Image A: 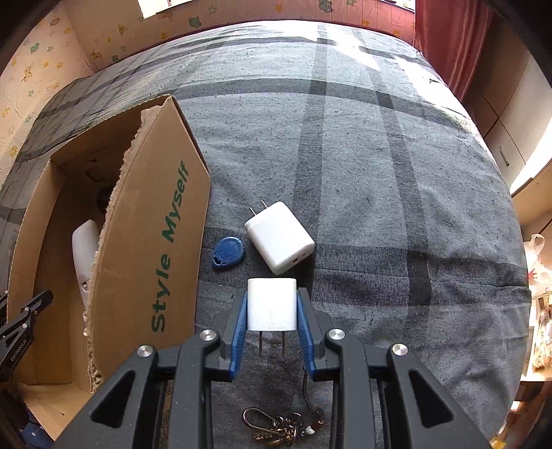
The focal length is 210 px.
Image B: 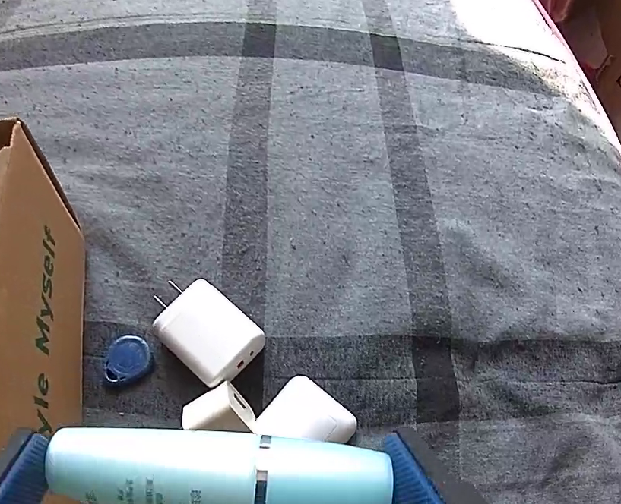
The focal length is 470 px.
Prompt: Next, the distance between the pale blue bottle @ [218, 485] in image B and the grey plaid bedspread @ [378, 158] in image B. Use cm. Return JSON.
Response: {"estimate_cm": 28.1}

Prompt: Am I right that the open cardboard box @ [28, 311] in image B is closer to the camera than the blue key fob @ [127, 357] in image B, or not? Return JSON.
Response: {"estimate": true}

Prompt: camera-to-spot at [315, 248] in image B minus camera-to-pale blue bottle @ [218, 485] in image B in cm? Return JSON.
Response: {"estimate_cm": 20.2}

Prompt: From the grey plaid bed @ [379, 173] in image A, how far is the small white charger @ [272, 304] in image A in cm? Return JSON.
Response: {"estimate_cm": 19.1}

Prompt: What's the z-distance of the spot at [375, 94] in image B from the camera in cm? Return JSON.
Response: {"estimate_cm": 37.4}

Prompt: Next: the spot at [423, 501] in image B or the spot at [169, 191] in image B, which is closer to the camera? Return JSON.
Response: {"estimate": "spot at [423, 501] in image B"}

